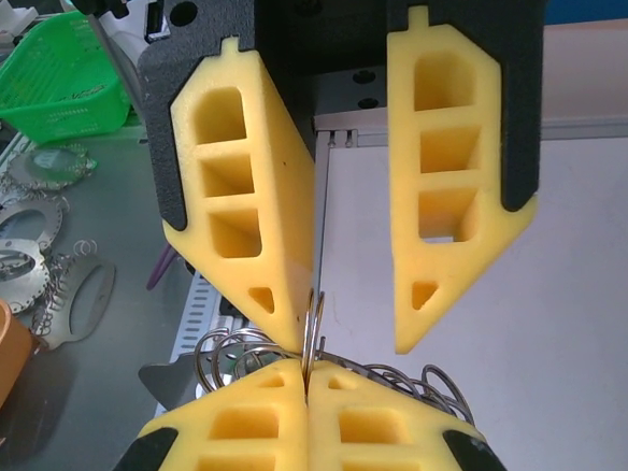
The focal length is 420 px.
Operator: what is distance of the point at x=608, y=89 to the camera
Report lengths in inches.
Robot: ~27.3 in
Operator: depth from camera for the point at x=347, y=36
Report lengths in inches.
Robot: ~4.2 in
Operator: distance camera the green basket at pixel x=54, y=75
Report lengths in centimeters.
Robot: ~90.5 cm
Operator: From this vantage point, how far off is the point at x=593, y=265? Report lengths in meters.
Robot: ~0.517 m
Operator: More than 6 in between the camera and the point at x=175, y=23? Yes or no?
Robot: no
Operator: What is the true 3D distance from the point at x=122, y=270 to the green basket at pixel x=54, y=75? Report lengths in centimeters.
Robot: ~59.5 cm
